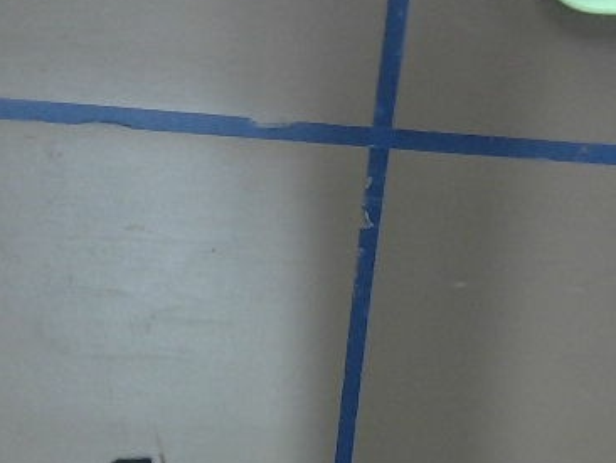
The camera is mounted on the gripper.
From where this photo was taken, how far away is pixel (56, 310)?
412 millimeters

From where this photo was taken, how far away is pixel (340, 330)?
415 millimeters

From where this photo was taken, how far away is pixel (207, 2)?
369 millimeters

